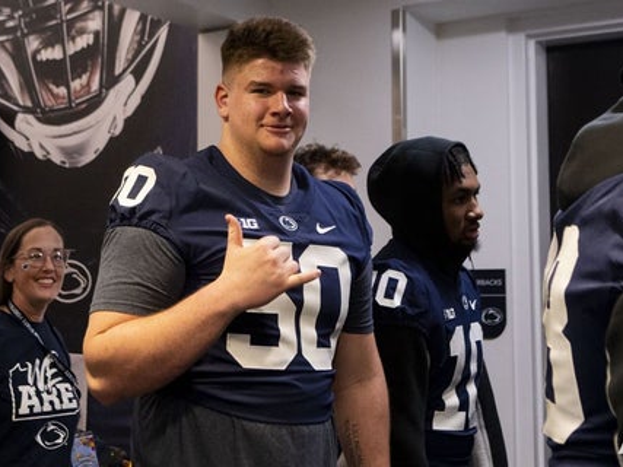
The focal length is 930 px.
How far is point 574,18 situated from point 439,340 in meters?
1.30

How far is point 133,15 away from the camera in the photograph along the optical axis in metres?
3.19

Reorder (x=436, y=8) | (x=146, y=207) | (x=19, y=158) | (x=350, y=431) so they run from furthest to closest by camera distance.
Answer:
1. (x=19, y=158)
2. (x=436, y=8)
3. (x=350, y=431)
4. (x=146, y=207)

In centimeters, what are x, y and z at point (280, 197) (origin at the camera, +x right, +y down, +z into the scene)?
(-5, -6, 164)

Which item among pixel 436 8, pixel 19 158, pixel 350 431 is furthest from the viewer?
pixel 19 158

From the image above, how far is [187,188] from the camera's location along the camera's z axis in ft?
4.99

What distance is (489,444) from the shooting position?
2258mm

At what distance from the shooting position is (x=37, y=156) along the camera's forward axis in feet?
11.7

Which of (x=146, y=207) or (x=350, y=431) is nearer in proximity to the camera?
(x=146, y=207)

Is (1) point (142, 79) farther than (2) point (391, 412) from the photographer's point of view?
Yes

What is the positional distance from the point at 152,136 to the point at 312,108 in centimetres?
56

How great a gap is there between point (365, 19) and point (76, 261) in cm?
134

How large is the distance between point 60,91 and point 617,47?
1970 mm

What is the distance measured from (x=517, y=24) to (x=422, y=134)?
0.47 m

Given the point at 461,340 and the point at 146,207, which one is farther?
the point at 461,340

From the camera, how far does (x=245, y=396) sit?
1481mm

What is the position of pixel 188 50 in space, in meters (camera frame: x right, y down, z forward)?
(-0.40, -0.60, 3.03)

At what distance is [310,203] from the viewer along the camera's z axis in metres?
1.67

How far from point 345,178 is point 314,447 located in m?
1.19

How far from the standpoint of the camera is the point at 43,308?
2.88m

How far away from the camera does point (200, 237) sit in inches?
58.9

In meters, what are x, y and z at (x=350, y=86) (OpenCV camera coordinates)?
(0.12, -0.46, 2.89)

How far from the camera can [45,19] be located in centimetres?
353
